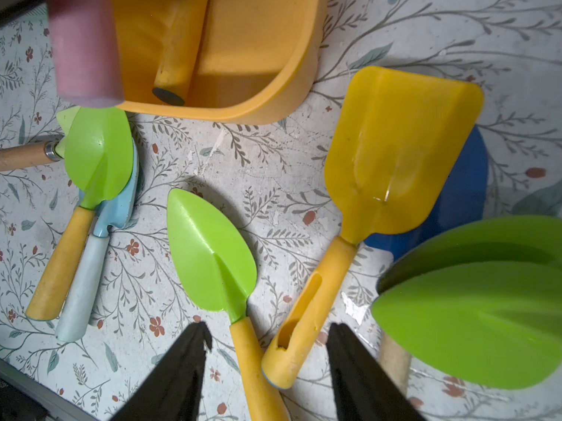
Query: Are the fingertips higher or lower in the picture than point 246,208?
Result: Lower
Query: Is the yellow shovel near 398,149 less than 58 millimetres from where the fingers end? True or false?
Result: False
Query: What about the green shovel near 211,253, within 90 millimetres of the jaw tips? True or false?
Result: False
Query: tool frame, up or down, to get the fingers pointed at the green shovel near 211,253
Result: Down
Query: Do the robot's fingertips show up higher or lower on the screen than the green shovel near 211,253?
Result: Lower
